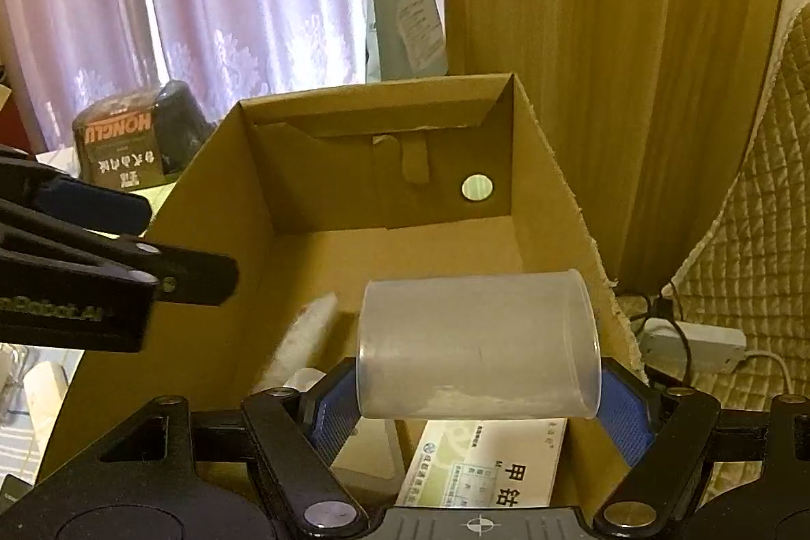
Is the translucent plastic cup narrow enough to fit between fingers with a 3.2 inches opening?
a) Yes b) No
a
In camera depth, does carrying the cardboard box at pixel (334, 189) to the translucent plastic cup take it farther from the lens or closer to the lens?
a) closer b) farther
a
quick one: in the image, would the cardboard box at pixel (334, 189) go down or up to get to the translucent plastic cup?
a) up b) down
b
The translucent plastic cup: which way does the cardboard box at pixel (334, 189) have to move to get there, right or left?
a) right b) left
a
